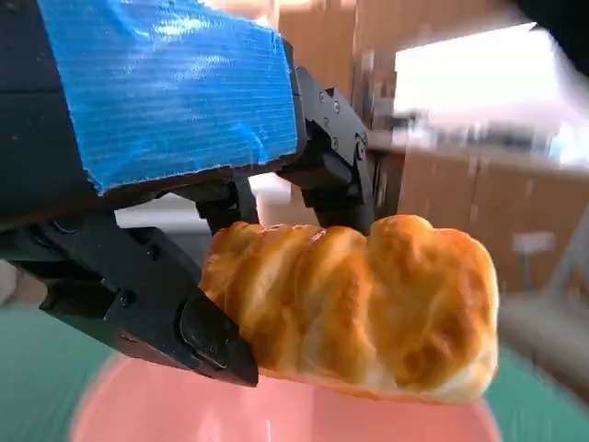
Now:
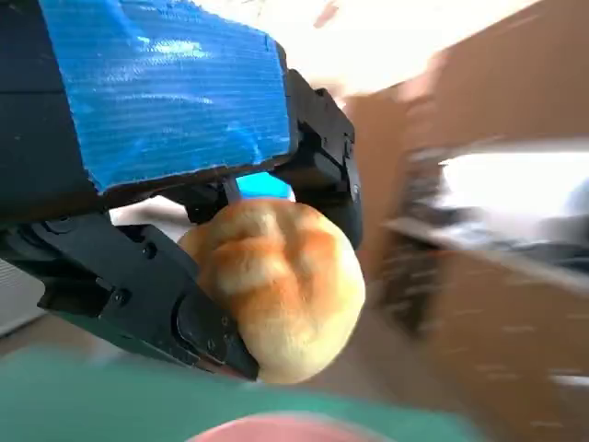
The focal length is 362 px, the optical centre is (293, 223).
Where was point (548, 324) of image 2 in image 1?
[508, 204]
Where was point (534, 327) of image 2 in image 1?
[496, 210]
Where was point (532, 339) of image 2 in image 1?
[495, 221]
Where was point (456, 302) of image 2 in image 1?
[424, 202]
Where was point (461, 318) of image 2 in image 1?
[430, 215]
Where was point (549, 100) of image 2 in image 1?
out of view
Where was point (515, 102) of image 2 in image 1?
out of view
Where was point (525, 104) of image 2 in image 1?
out of view
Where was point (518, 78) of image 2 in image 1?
out of view
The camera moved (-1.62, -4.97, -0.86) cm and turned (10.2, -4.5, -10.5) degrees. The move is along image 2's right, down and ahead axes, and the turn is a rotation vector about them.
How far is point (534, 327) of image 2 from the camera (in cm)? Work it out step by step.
Match in image 1: (496, 210)
Lens distortion: small
Corrected for the turn = (496, 210) rotated by (-10.2, 4.5, 10.5) degrees = (532, 318)
Disparity in y = 318 - 327 = -9 px, too small to triangulate
Depth by eye ~ 173.3 cm
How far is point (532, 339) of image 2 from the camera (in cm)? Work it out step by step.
Match in image 1: (495, 221)
Lens distortion: small
Corrected for the turn = (495, 221) rotated by (-10.2, 4.5, 10.5) degrees = (530, 330)
Disparity in y = 330 - 339 = -9 px, too small to triangulate
Depth by eye ~ 172.6 cm
